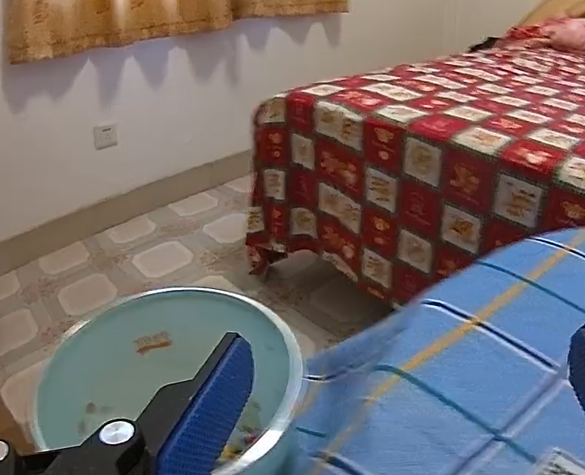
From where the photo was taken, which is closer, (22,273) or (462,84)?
(462,84)

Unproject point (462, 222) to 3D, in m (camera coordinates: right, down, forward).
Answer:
(0.307, -0.026, 0.828)

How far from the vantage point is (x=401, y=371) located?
0.31 meters

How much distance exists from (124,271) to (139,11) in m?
0.90

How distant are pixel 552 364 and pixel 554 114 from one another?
794 millimetres

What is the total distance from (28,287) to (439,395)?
1603 mm

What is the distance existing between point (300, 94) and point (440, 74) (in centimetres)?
43.2

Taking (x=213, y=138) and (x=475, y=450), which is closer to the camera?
(x=475, y=450)

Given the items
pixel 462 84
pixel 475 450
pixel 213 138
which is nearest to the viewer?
pixel 475 450

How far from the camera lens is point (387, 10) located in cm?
239.5

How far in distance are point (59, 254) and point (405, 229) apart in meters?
1.35

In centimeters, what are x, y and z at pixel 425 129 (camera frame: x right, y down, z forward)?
(24.0, -19.9, 83.0)

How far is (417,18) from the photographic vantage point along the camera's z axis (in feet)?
8.44

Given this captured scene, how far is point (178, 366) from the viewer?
0.47 metres

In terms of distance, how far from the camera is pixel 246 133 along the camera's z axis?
214.2 centimetres

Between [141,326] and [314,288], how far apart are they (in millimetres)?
1001

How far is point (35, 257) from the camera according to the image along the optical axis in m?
1.66

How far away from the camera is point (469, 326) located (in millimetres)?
343

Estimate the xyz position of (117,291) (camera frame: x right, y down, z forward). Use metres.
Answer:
(-0.576, 0.175, 1.472)

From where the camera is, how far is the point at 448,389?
29.0 centimetres

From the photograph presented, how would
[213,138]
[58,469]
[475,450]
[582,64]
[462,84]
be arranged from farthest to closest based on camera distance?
[213,138] > [582,64] > [462,84] > [475,450] > [58,469]

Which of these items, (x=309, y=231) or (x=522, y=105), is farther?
(x=309, y=231)

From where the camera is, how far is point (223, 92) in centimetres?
198.2
